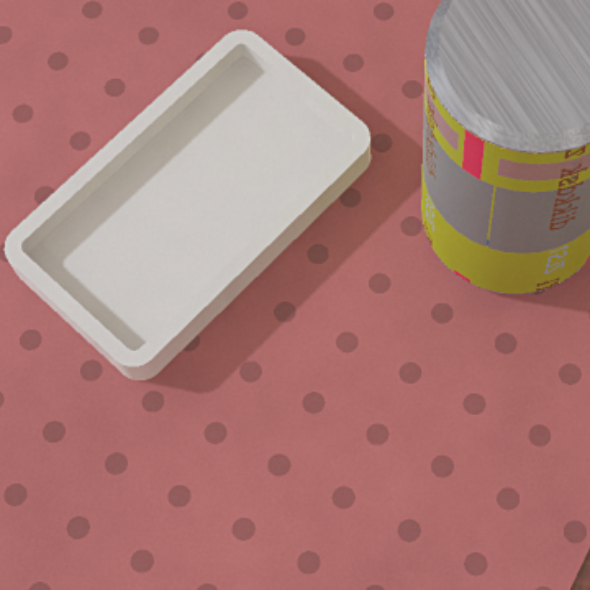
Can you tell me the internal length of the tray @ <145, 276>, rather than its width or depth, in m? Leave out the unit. 0.112
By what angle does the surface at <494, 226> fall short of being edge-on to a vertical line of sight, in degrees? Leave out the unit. 0
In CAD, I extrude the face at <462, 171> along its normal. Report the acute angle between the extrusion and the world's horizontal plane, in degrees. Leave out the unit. 0
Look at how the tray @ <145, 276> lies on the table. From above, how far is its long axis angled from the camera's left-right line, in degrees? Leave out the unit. 46
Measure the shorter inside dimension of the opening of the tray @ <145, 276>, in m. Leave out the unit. 0.059
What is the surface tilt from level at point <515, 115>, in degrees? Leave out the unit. 0
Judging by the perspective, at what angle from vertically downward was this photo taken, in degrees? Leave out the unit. 21
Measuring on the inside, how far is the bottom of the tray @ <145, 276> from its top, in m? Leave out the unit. 0.010
